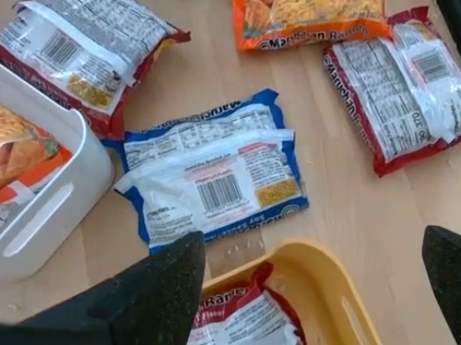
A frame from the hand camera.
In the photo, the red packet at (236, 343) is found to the left of the gripper.
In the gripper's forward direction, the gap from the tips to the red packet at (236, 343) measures 8.6 cm.
